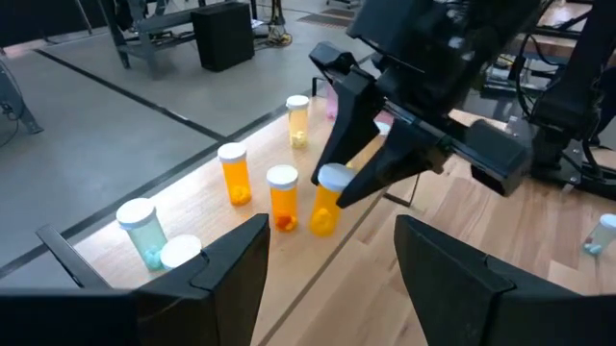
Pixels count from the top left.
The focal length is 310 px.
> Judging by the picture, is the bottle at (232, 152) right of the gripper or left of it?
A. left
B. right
A. left
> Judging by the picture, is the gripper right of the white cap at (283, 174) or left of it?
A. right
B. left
A. right
